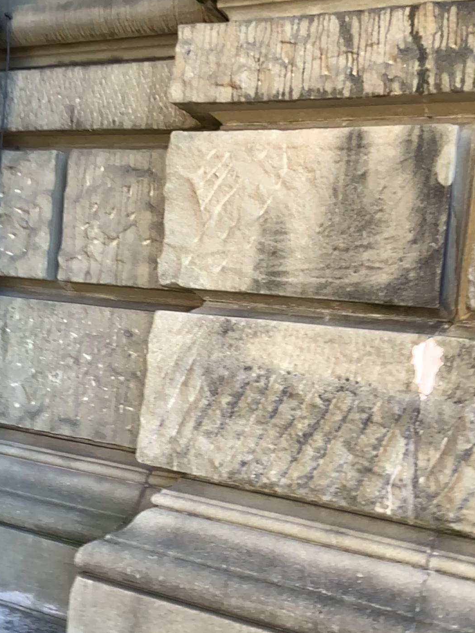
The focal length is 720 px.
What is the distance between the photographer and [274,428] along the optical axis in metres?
1.85

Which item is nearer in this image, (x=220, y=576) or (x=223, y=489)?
(x=220, y=576)

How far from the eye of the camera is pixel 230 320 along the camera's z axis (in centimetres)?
199

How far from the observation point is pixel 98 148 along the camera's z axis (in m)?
2.50

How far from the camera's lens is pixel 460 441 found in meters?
1.65

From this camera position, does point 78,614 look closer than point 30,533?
Yes

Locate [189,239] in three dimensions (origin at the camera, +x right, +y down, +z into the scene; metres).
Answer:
(-0.13, -0.22, 2.02)

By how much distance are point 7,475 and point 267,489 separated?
1.05 meters

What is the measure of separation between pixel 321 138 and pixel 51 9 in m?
1.33

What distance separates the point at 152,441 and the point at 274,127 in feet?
3.08

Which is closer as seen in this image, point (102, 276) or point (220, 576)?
point (220, 576)

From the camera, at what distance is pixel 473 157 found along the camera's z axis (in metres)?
1.74

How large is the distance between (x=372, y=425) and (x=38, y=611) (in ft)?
4.15

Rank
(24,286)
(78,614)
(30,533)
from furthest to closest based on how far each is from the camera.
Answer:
(24,286) → (30,533) → (78,614)

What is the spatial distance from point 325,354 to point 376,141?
0.55 metres

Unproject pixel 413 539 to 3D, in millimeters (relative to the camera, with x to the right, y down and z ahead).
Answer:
(438, 558, 1757)

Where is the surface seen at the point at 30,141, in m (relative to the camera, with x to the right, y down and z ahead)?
(-0.73, -0.62, 2.60)

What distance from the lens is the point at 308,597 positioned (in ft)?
5.61

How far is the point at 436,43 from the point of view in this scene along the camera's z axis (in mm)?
1716

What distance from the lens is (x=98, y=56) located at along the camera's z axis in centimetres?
246

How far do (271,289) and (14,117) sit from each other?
4.14 ft

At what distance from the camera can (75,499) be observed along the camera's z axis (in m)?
2.32

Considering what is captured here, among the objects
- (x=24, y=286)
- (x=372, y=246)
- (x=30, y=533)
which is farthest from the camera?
(x=24, y=286)
